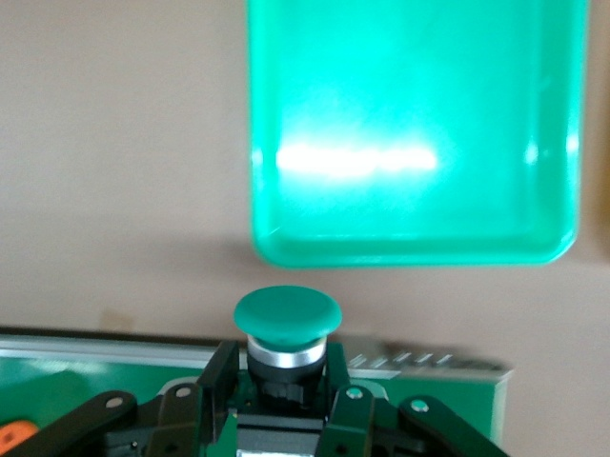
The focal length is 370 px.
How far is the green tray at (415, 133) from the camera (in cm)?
28.5
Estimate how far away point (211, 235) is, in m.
0.310
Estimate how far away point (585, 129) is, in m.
0.302
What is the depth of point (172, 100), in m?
0.301
